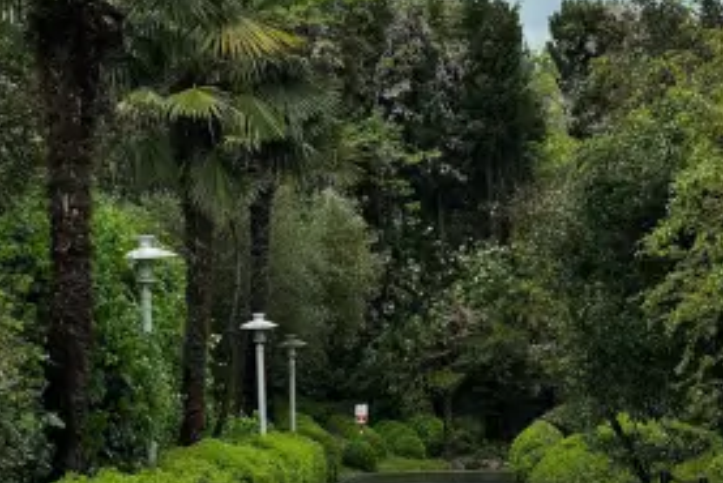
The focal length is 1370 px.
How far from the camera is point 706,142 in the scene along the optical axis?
1341 cm

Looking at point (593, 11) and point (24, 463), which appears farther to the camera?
point (593, 11)

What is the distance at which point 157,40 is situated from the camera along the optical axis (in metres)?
19.1

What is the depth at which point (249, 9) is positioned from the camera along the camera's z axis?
72.5ft

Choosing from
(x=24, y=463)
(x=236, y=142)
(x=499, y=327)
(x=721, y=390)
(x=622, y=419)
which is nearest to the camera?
(x=24, y=463)

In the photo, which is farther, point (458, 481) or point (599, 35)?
point (599, 35)

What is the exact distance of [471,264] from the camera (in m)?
49.1

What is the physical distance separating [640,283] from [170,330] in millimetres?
7903

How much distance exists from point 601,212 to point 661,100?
62.4 inches

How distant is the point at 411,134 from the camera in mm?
52332

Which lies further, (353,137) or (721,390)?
(353,137)

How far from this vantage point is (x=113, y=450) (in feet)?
54.4

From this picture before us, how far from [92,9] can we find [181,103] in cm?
940

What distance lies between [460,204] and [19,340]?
4197cm

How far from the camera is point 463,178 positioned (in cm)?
5252

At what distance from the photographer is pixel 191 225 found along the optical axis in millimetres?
25404

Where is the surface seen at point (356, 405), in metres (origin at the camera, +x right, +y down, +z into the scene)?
(-0.17, 5.87, 48.91)

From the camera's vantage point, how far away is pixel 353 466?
4457 cm

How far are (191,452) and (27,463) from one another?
311 inches

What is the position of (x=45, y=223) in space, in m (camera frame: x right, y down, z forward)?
(-3.42, -0.20, 15.22)

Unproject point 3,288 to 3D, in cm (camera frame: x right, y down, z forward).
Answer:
(-366, 49, 1439)

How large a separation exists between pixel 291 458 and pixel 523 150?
28.2 metres

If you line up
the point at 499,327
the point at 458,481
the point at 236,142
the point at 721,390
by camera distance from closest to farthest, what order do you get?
the point at 721,390, the point at 236,142, the point at 458,481, the point at 499,327
